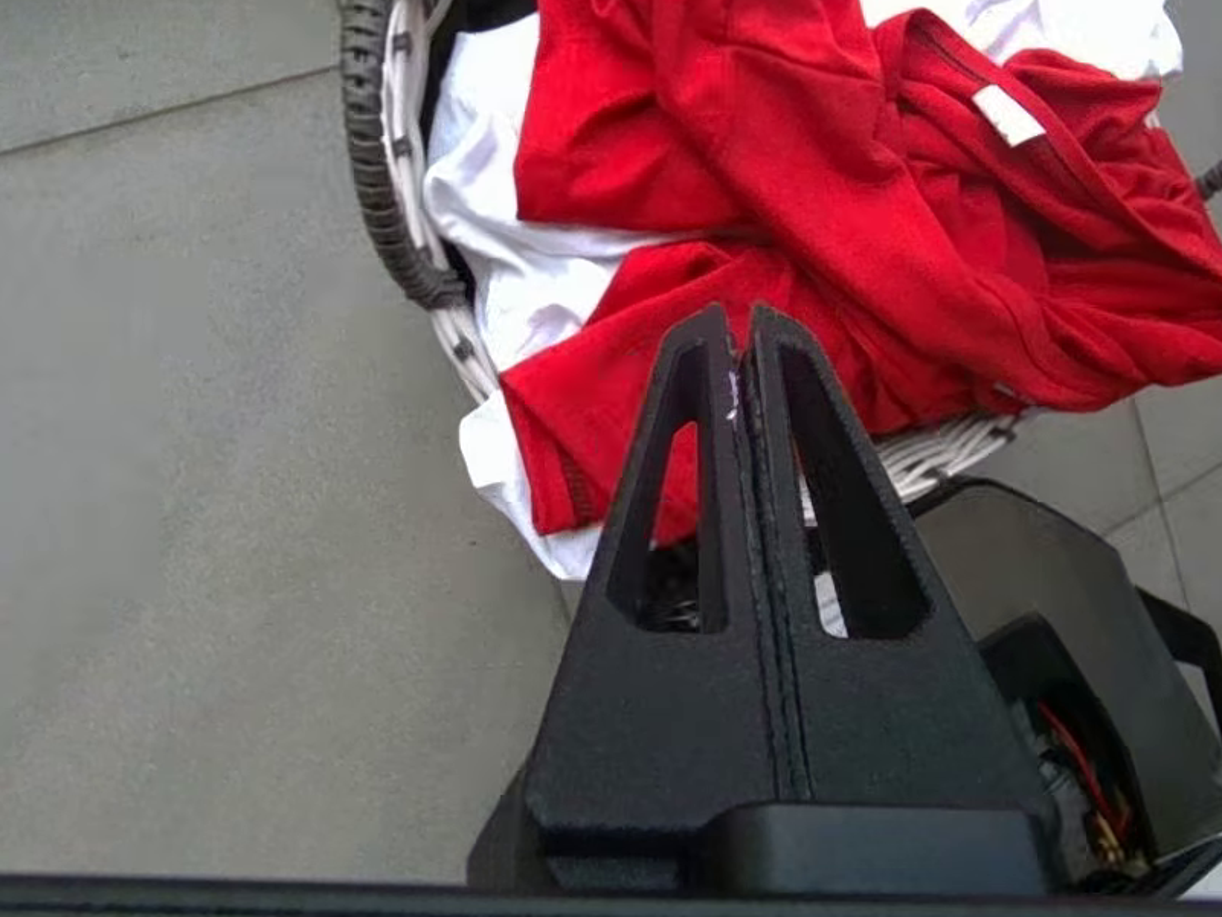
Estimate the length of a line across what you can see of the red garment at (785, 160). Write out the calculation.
Actual size ≈ 25.7 cm
Edge pixels: (528, 219), (1130, 82)
Size in the image = √((1130 - 528)² + (219 - 82)²) = 617 px
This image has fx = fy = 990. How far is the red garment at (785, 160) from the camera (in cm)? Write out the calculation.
Distance = focal length · actual size / size in the image = 990 · 25.7 / 617 = 41.2 cm
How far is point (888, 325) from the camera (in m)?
0.395
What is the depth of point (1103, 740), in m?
0.644
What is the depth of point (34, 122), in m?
0.619
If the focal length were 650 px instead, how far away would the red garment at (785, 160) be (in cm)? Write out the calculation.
Distance = focal length · actual size / size in the image = 650 · 25.7 / 617 = 27.1 cm
